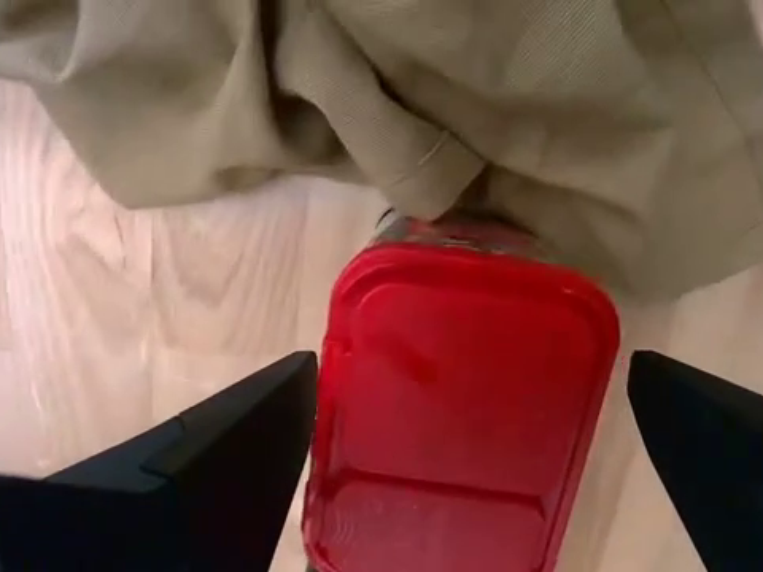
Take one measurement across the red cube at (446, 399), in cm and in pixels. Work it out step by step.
Physical size ≈ 4.5 cm
Edge pixels: (318, 385), (598, 416)
Size in the image = √((598 - 318)² + (416 - 385)²) = 282 px
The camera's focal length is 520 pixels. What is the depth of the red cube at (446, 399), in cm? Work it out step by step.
Distance from the camera = focal length × physical size / size in the image = 520 × 4.5 / 282 = 8.3 cm
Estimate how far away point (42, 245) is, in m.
0.16
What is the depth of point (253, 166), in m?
0.12
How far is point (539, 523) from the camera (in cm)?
8.6
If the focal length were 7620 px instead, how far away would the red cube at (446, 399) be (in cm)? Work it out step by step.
Distance from the camera = focal length × physical size / size in the image = 7620 × 4.5 / 282 = 121.6 cm
